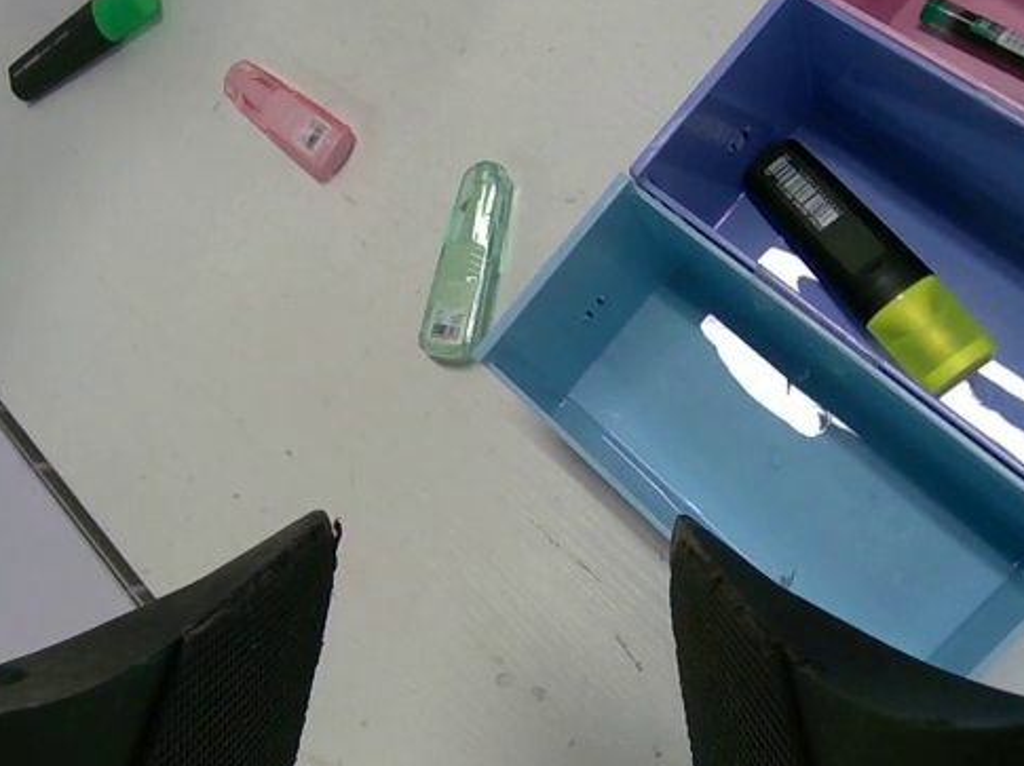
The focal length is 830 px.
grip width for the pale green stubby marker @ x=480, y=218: 25 mm
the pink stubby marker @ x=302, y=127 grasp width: 25 mm
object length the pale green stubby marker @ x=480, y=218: 87 mm
